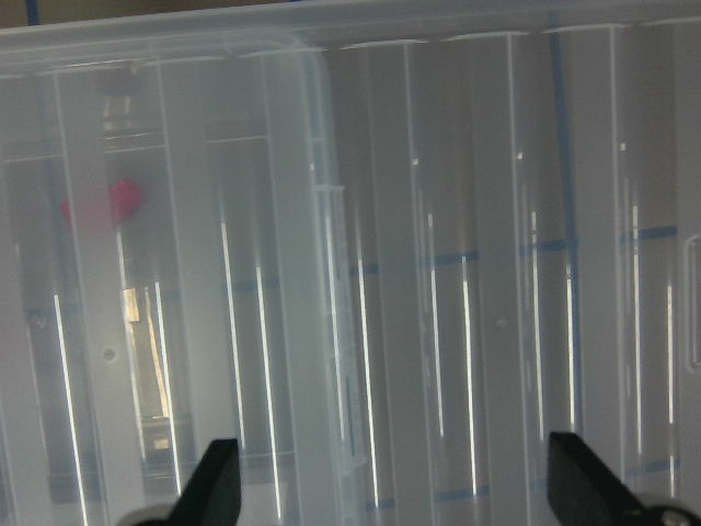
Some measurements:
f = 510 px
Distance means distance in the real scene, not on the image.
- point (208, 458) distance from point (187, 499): 1.9 centimeters
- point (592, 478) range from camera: 11.9 centimeters
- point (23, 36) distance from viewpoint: 27.6 centimeters
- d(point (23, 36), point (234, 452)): 26.6 centimeters
